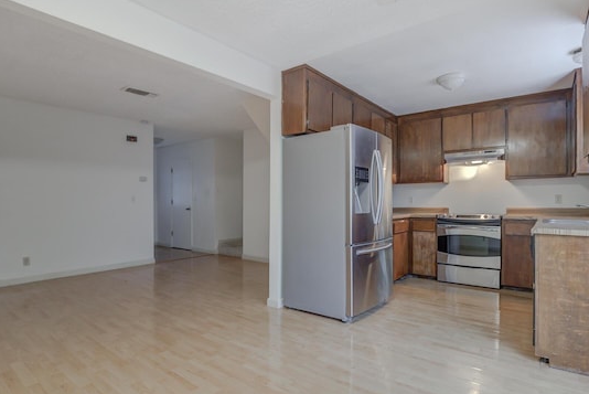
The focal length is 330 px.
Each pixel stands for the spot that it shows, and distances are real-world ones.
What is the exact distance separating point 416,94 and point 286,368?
3.39 metres

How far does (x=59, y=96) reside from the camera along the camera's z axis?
4415 mm

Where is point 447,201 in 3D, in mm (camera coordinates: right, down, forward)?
(2305, 67, 4839)

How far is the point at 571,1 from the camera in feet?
6.87

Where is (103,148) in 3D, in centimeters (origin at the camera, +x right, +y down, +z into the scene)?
(-308, -78, 543)

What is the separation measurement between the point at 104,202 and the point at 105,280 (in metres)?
1.38

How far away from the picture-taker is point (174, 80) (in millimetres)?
3716

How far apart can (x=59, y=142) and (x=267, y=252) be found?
363 cm

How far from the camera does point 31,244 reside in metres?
4.70

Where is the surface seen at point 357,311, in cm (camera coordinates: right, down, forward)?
(59, 106, 301)

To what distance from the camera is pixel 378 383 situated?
195cm

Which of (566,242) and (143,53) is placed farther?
(143,53)

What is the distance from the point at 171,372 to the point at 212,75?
230 centimetres

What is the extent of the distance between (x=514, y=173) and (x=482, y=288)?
4.95 feet

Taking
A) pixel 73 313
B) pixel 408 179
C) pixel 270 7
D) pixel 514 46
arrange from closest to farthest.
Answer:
1. pixel 270 7
2. pixel 514 46
3. pixel 73 313
4. pixel 408 179

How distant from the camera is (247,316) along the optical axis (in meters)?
3.17

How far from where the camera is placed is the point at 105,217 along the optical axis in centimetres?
544

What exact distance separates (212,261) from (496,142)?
16.3 feet

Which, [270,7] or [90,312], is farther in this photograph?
[90,312]

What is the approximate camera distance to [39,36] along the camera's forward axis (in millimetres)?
2792

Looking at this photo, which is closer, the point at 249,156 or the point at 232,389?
the point at 232,389

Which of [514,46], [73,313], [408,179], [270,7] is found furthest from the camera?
[408,179]

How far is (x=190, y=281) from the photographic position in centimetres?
457
